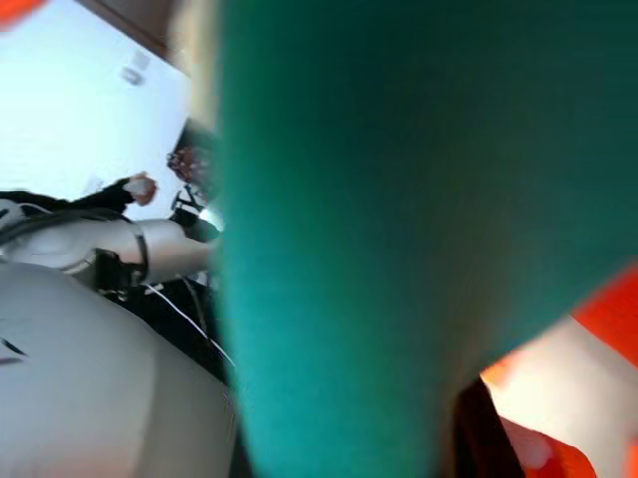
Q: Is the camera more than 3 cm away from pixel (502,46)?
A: Yes
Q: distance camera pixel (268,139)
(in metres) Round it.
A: 0.06 m from the camera.
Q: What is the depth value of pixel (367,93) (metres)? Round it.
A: The depth is 0.06 m.
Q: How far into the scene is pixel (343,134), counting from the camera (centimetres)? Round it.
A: The depth is 6 cm.
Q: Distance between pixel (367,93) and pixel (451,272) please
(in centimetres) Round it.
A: I'd say 3 cm.
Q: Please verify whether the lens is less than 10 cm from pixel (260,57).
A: Yes
